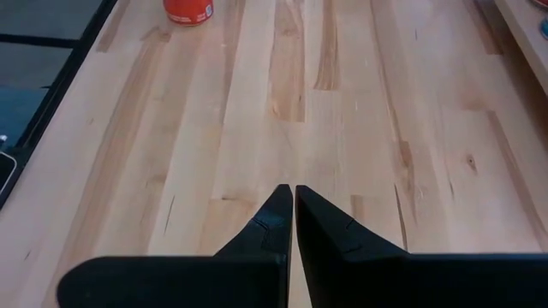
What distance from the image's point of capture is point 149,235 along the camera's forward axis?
0.788 feet

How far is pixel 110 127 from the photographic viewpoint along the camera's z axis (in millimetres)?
295

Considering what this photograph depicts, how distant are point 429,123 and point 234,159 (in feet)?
0.711

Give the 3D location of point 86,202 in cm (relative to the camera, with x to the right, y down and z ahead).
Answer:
(-17.1, 4.7, 25.3)

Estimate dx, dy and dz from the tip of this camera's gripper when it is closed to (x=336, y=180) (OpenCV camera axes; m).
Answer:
(0.051, 0.010, 0.160)

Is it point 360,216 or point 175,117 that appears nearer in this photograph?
point 360,216

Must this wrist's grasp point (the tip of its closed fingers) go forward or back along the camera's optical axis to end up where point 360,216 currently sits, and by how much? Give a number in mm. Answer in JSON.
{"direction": "forward", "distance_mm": 143}

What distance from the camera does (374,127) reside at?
0.989 ft

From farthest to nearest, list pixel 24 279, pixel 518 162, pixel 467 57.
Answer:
pixel 467 57
pixel 518 162
pixel 24 279

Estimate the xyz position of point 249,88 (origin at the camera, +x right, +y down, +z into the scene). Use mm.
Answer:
(-26, -73, 325)

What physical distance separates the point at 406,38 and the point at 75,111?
16.51 inches

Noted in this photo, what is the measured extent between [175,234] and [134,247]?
0.034 m

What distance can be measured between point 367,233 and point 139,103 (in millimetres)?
307

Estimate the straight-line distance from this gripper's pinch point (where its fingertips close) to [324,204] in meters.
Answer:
0.023

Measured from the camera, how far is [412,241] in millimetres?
242

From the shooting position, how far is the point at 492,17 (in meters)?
0.400

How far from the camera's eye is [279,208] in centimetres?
8.3

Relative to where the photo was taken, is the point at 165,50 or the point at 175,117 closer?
the point at 175,117

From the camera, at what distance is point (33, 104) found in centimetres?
30.7

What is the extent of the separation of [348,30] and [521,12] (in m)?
0.202

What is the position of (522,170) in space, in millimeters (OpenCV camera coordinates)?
(254, 20, 279)

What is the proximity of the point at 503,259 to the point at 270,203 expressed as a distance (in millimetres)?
60

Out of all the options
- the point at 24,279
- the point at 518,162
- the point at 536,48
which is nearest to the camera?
the point at 24,279

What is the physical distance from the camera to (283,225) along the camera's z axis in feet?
0.235

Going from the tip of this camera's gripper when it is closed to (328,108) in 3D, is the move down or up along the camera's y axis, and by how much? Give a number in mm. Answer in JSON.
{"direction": "up", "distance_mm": 67}

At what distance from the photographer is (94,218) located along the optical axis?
24.6 centimetres
